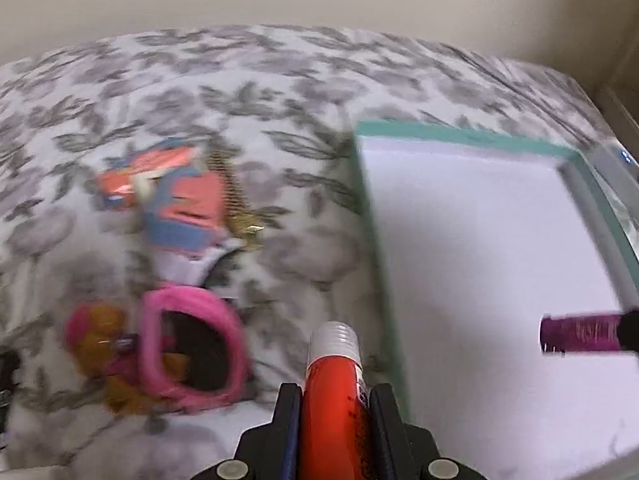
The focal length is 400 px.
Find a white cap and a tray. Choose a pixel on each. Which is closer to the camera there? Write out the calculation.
White cap: at (334, 338), depth ≈ 13.6 cm
Tray: at (495, 233), depth ≈ 28.3 cm
Comparison: 13.6 < 28.3
Answer: white cap
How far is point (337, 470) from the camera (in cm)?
9.1
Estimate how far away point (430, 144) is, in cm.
30.7
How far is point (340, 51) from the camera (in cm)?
39.4
